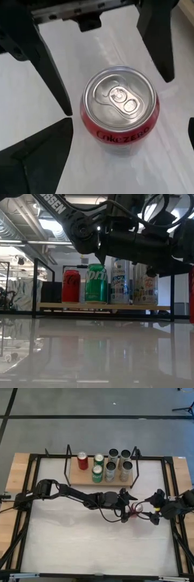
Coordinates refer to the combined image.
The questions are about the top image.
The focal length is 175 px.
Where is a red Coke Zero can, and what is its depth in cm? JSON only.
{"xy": [119, 110], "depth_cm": 12.4}
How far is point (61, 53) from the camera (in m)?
0.306
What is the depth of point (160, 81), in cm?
27.4
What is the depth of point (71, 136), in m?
0.098
